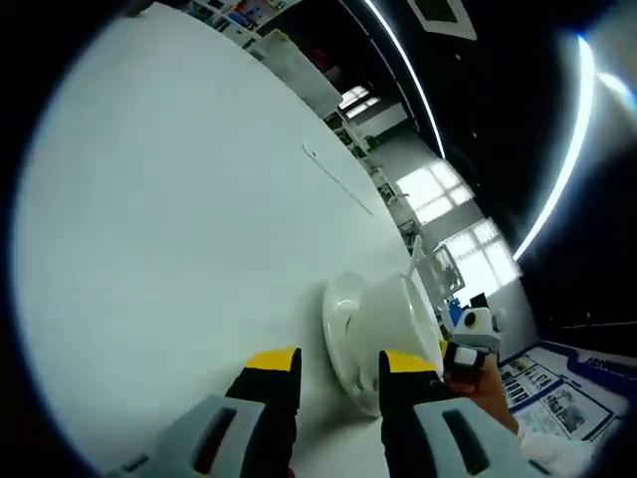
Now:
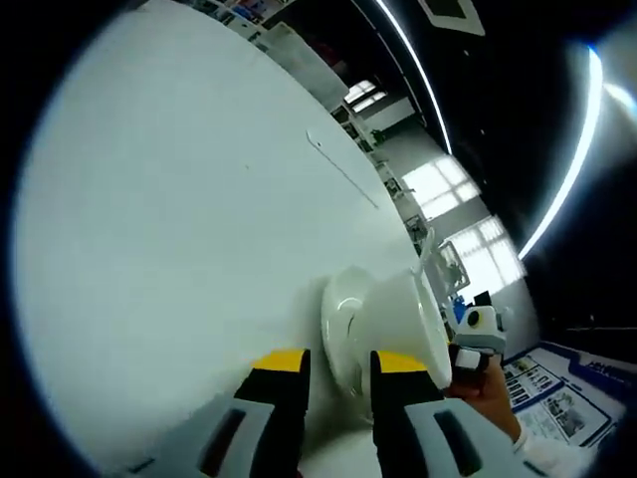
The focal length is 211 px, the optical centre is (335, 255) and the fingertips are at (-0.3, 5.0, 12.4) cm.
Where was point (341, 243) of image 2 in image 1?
[337, 249]
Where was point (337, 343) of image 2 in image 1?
[337, 343]
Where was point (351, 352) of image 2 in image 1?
[350, 351]
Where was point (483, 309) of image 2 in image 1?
[478, 310]
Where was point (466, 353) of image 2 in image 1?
[464, 350]
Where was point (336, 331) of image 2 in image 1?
[336, 332]
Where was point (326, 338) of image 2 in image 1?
[328, 339]
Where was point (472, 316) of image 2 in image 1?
[468, 317]
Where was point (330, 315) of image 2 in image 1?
[330, 317]
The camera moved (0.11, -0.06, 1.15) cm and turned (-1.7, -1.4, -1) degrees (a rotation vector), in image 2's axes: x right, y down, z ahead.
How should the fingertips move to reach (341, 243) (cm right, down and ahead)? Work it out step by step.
Same point in image 1: (337, 249)
Lens distortion: small
Without the rotation = (337, 249) rotated by (1.7, 1.4, 1) degrees = (342, 243)
Disparity in x = 342 − 341 = 1 px, too small to triangulate
Depth ≈ 24.7 cm
Right of the camera = (x − centre x) × depth ÷ focal length = (341 − 335) × 24.7 ÷ 211 = 0.7 cm
Down from the camera = (y − centre y) × depth ÷ focal length = (243 − 255) × 24.7 ÷ 211 = -1.4 cm
Offset = (right, down, depth) − fingertips = (0.7, -1.4, 24.7) − (-0.3, 5.0, 12.4) = (1.0, -6.4, 12.3) cm
If I closed now, would that point be between the fingertips? no
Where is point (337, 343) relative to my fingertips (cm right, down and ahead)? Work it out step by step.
Same point in image 1: (337, 343)
Lens distortion: small
Without the rotation = (337, 343) rotated by (1.7, 1.4, 1) degrees = (341, 336)
Disparity in y = 336 − 343 = -7 px, too small to triangulate
Depth ≈ 13.2 cm
Right of the camera ≈ 0.2 cm
Down from the camera ≈ 5.8 cm
Offset = (right, down, depth) − fingertips = (0.2, 5.8, 13.2) − (-0.3, 5.0, 12.4) = (0.5, 0.8, 0.8) cm
If I closed now, would that point be between the fingertips? maybe
